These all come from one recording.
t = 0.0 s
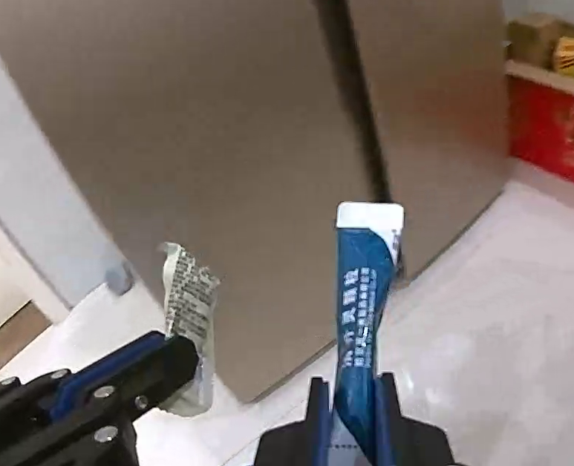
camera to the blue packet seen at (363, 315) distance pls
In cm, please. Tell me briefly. 12.7 cm or so.
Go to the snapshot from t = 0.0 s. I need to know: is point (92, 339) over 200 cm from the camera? no
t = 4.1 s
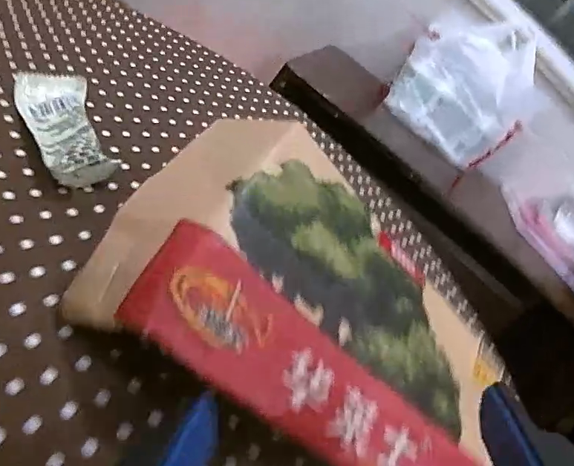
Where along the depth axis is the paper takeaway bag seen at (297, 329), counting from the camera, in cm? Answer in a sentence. The camera is 11.9 cm from the paper takeaway bag seen at (297, 329).
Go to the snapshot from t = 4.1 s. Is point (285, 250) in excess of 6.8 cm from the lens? yes
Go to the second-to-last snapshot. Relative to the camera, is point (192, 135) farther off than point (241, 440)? no
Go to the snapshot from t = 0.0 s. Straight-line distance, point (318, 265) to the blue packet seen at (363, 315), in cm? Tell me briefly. About 70.6 cm, straight-line.
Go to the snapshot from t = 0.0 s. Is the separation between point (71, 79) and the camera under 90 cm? yes
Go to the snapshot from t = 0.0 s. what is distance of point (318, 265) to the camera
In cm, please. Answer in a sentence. That's 83.1 cm.
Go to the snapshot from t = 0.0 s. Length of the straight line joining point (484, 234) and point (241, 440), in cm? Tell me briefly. Around 75.4 cm, point to point.
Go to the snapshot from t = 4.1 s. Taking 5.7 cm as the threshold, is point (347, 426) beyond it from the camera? yes
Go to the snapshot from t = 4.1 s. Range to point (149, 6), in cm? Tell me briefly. Maybe 104.8 cm.
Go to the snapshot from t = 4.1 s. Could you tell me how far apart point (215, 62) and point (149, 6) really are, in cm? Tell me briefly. Close to 92.1 cm.
